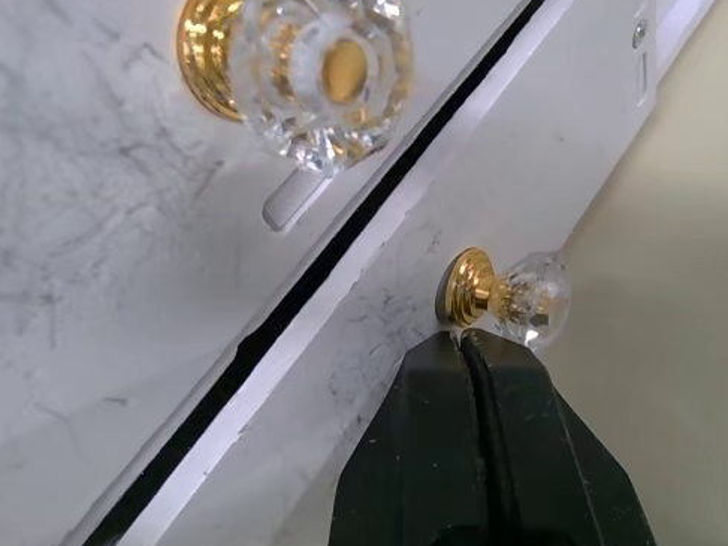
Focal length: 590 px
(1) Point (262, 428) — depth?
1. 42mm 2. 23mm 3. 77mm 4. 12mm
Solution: 3
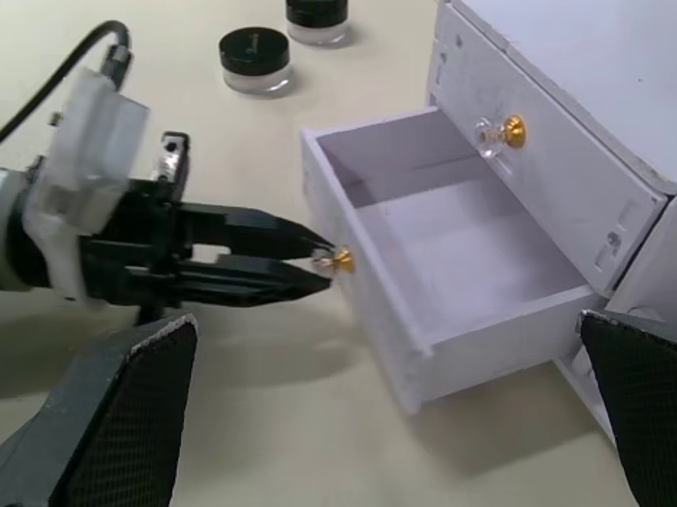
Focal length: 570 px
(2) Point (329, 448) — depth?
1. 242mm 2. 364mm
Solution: 1
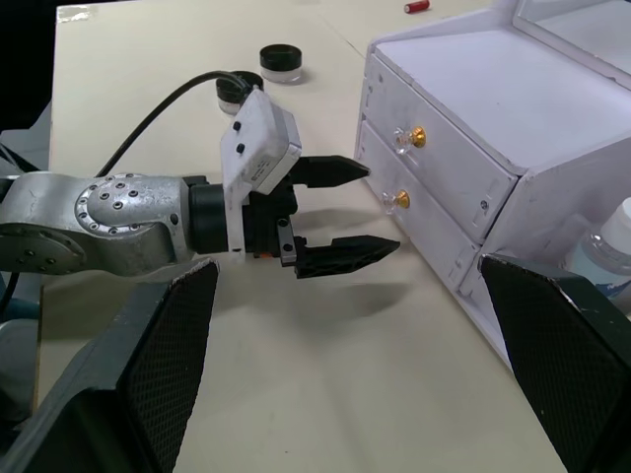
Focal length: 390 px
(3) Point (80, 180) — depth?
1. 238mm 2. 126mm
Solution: 1
